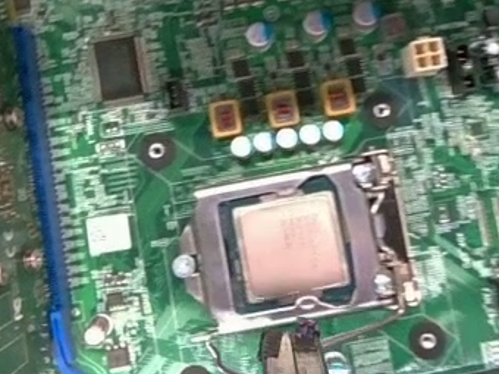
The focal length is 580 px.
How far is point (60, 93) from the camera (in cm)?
19.2
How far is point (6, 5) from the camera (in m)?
0.18
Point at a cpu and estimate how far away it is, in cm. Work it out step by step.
Location: (289, 248)
Edges: (241, 256), (342, 236)
Span in the image = √((342 − 241)² + (256 − 236)²) = 103 px
Real span ≈ 3.2 cm
Depth = focal length × real span / span in the image = 580 × 3.2 / 103 = 18.0 cm
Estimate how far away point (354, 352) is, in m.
0.18
